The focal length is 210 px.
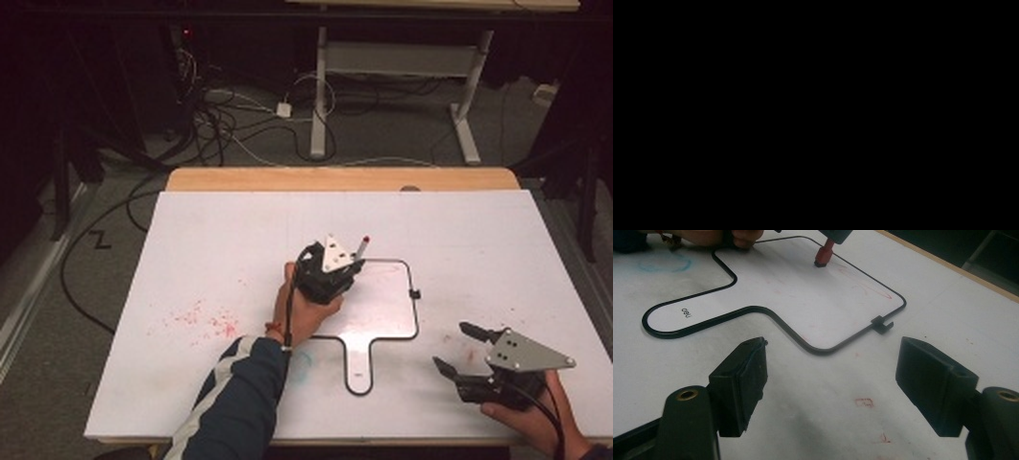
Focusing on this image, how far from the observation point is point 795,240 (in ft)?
1.057

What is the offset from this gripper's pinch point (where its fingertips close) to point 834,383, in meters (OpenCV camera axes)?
(0.006, 0.023, 0.049)

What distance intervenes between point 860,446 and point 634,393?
145 millimetres

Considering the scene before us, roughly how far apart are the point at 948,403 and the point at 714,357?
0.491 feet

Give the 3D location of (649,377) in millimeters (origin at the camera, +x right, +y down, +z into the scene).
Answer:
(-110, 21, 137)

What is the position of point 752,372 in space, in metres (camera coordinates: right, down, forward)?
(-0.025, 0.011, 0.082)

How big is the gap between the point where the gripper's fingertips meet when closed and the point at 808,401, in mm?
50

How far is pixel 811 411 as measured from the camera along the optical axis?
0.465ft

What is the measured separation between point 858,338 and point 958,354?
110mm

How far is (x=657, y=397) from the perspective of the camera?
129 millimetres

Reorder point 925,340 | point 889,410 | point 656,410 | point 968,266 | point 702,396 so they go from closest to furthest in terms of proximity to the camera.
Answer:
point 702,396 → point 656,410 → point 889,410 → point 925,340 → point 968,266

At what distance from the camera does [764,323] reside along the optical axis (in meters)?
0.190

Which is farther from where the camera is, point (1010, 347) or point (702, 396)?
point (1010, 347)

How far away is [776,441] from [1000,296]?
40.5 centimetres

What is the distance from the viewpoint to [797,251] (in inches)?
11.61

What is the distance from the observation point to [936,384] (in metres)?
0.075

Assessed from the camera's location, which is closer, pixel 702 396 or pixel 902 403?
pixel 702 396

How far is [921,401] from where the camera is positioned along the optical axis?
3.28 inches

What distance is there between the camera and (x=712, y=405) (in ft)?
0.210

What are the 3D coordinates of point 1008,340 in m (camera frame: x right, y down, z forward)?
(0.232, -0.005, 0.249)

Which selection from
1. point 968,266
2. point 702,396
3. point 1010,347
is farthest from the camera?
point 968,266

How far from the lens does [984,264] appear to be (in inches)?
52.15

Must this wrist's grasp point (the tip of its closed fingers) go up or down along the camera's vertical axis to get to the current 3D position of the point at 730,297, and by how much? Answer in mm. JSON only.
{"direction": "up", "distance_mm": 52}

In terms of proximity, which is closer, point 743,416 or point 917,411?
point 743,416

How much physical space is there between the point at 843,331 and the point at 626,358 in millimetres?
167

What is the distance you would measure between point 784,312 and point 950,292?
0.849ft

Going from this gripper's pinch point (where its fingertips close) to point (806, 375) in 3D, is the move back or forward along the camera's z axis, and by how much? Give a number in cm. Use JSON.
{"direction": "forward", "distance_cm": 4.8}
